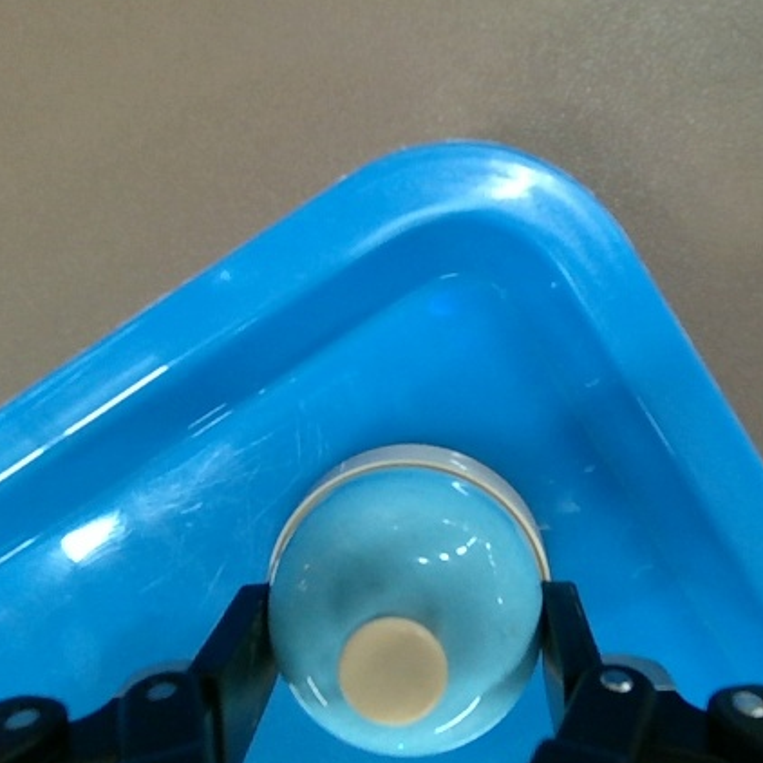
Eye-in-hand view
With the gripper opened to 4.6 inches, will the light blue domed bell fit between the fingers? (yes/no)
yes

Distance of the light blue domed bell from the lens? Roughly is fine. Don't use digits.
five inches

